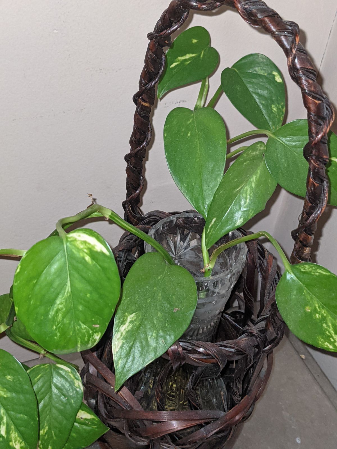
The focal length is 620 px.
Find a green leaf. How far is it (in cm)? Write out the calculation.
Location: (150, 313)
Edges: (116, 389), (172, 266)
Size in pixels = sqrt((172 - 116)^2 + (389 - 266)^2) = 135 px
Real size: about 9.8 cm
Depth = focal length * real size / size in pixels = 620 * 9.8 / 135 = 45.0 cm
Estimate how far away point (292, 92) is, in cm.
63.1
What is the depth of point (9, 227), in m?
0.631
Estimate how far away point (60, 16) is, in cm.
51.7
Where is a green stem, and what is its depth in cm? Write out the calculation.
Location: (116, 220)
Edges: (59, 219), (174, 261)
Size in pixels = sqrt((174 - 59)^2 + (261 - 219)^2) = 122 px
Real size: about 8.8 cm
Depth = focal length * real size / size in pixels = 620 * 8.8 / 122 = 44.7 cm
